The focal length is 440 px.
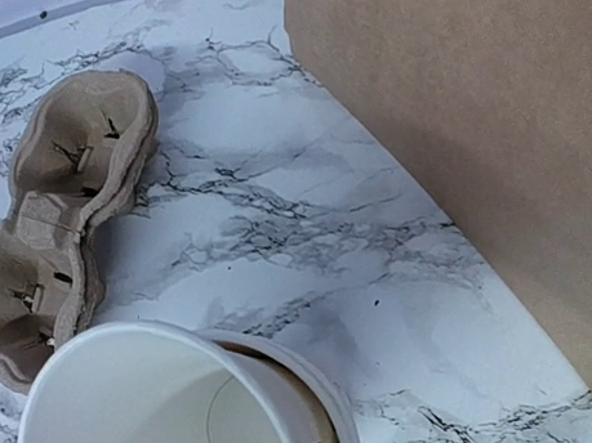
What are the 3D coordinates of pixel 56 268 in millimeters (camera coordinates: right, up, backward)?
(-162, -30, -271)

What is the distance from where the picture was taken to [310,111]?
29.7 centimetres

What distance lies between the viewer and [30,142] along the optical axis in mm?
270

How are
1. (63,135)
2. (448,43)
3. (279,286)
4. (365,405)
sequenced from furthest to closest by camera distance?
(63,135), (279,286), (365,405), (448,43)

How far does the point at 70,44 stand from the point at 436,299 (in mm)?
394

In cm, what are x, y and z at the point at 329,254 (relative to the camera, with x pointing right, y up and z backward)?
(2.0, -2.0, -26.5)

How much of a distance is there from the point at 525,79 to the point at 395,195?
0.153 m

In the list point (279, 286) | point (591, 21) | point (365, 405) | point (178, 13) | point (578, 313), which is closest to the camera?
point (591, 21)

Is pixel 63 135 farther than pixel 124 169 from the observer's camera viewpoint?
Yes

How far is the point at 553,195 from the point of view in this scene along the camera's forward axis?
142mm

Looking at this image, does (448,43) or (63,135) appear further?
(63,135)

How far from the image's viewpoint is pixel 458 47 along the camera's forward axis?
13.8 cm

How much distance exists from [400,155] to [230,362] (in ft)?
0.659

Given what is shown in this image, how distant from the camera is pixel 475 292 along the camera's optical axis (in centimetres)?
24.2

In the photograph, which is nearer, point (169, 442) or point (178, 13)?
point (169, 442)

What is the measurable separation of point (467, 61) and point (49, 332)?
0.293 meters

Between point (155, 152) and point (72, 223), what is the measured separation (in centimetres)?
9.1

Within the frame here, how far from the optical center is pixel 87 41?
0.370 m

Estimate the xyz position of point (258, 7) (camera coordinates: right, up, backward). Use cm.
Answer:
(-3.0, 17.7, -33.7)

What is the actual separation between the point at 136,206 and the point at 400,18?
0.728 feet

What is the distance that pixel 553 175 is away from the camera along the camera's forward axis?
135 millimetres

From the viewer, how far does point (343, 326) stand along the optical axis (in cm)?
25.0

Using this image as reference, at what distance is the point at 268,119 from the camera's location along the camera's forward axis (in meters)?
0.302
